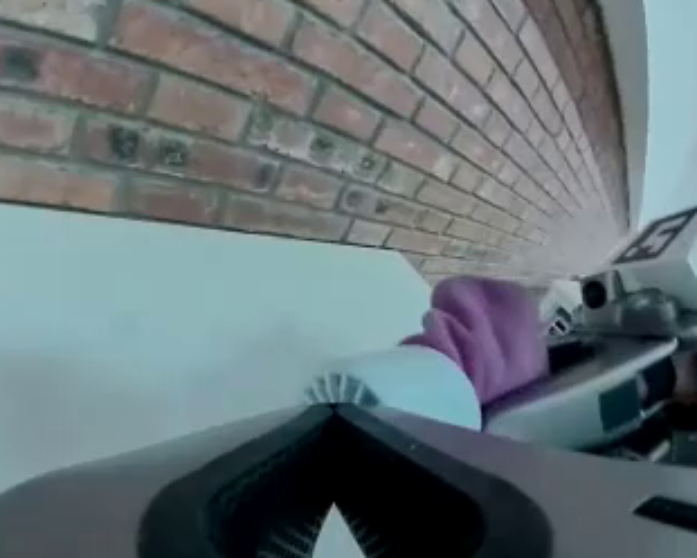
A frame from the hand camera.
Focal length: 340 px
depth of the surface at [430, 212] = 708 mm
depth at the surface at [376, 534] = 90 mm
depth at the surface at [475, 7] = 404 mm
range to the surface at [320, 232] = 559 mm
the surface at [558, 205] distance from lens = 1205 mm
